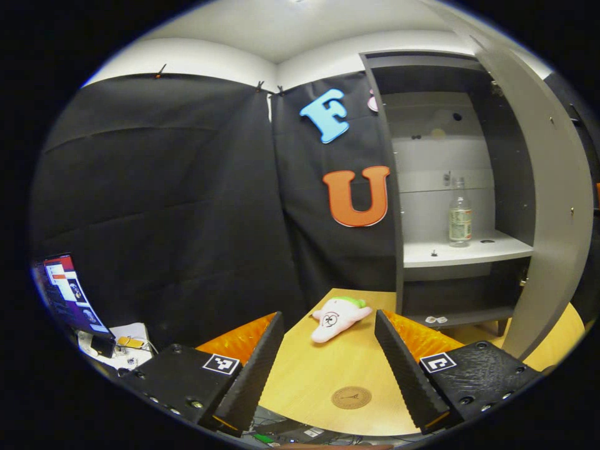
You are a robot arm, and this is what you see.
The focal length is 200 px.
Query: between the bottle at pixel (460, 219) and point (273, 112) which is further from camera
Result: Point (273, 112)
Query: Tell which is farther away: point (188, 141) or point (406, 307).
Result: Point (188, 141)
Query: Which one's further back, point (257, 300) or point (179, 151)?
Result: Point (257, 300)
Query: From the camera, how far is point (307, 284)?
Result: About 107.6 cm
